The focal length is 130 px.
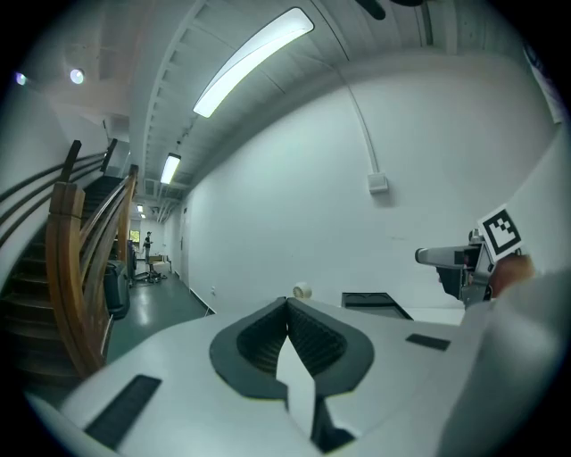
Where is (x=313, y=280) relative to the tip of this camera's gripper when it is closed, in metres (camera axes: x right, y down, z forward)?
(0.159, 0.241, 0.640)

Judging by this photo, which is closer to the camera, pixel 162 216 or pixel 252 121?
pixel 252 121

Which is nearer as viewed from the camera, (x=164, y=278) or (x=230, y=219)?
(x=230, y=219)

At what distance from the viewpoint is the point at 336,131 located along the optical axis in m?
0.71

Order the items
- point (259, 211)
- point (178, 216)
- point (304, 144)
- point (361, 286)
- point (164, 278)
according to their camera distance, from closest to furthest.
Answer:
point (361, 286) < point (304, 144) < point (259, 211) < point (164, 278) < point (178, 216)

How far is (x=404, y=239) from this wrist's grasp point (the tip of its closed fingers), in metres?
0.64

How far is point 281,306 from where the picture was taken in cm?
9.6

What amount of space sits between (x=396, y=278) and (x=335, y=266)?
302 mm

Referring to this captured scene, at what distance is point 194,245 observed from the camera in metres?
2.20

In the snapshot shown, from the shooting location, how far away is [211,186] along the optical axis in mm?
1857

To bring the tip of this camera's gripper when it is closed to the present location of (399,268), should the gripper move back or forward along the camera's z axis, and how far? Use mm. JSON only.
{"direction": "forward", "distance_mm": 376}

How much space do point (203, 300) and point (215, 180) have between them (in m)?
1.91

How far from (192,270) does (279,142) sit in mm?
2677

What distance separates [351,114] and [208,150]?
7.627 feet

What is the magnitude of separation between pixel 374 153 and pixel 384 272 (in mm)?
597

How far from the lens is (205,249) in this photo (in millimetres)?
1832

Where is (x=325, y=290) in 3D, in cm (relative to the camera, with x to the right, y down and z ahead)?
(22.4, 33.7, 69.9)

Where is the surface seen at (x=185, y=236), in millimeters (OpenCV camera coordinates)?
(-2398, 141, 2813)

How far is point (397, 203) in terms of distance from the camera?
0.51m

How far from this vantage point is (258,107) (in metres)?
1.24

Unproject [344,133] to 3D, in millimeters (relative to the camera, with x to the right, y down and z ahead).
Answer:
(362, -586, 674)

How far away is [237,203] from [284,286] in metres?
0.92

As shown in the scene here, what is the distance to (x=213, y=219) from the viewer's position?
1694mm

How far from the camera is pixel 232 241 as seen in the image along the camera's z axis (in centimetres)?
133.7

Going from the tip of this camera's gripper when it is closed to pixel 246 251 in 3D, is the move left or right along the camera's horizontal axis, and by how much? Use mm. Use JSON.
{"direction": "left", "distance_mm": 349}

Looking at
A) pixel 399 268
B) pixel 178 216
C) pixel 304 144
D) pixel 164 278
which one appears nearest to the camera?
pixel 399 268

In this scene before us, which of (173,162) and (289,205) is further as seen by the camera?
(173,162)
